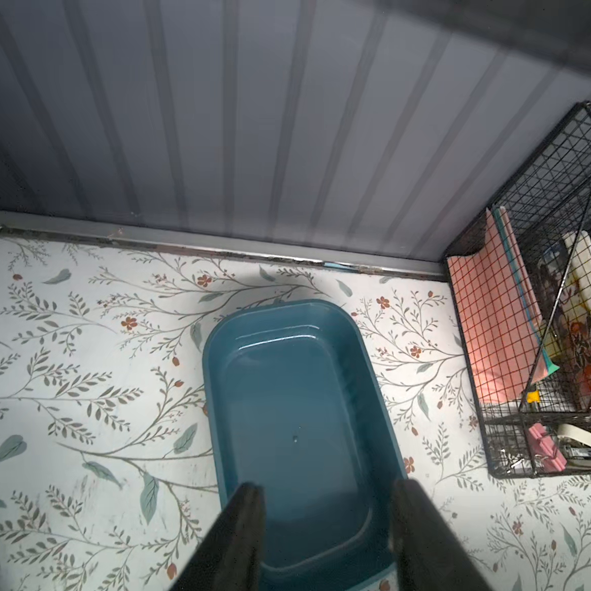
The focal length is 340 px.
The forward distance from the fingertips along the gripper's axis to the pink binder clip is 22.7 centimetres.
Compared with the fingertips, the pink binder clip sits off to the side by 25.9 centimetres right.
